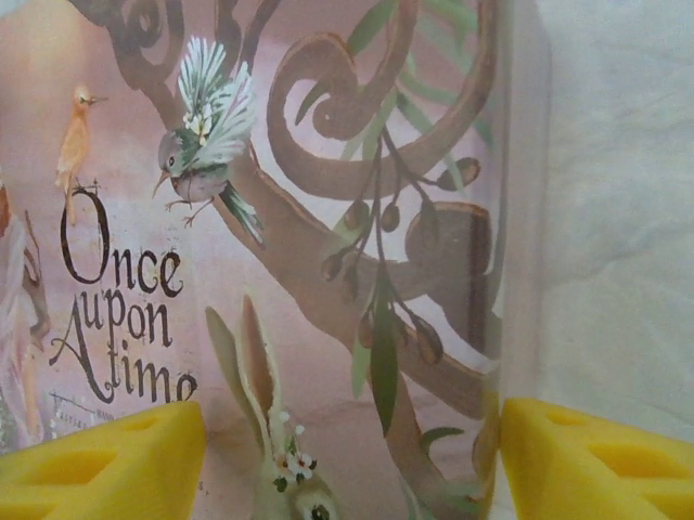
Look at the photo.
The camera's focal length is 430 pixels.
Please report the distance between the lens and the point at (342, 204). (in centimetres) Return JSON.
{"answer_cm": 7.9}
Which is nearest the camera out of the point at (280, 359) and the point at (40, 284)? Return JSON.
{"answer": "point at (280, 359)"}
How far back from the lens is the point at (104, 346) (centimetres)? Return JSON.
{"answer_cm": 11.0}
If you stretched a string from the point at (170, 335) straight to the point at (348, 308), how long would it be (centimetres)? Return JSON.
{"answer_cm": 4.7}
